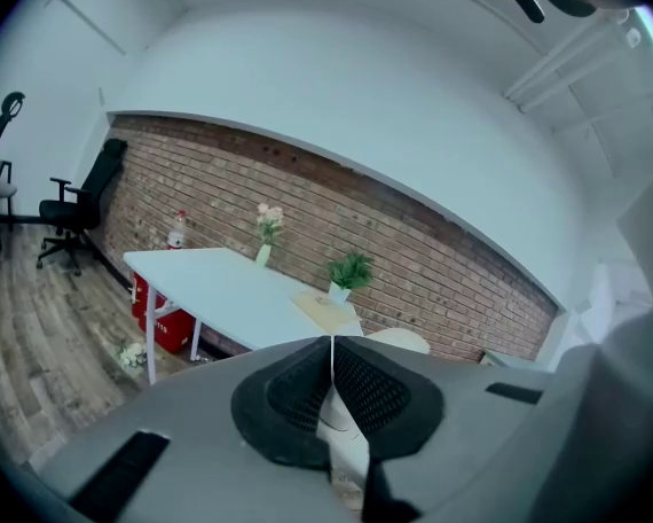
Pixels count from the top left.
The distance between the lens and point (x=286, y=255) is 37.1 inches.
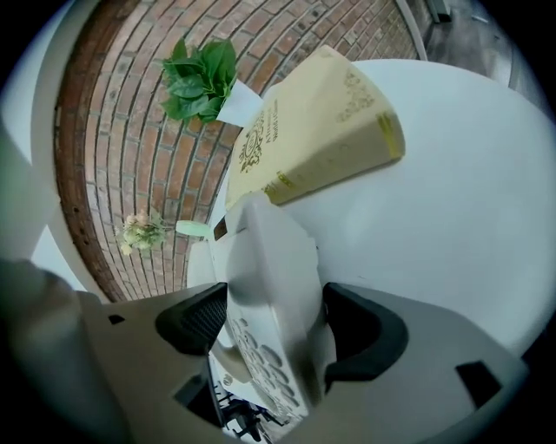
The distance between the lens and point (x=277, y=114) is 4.8 inches.
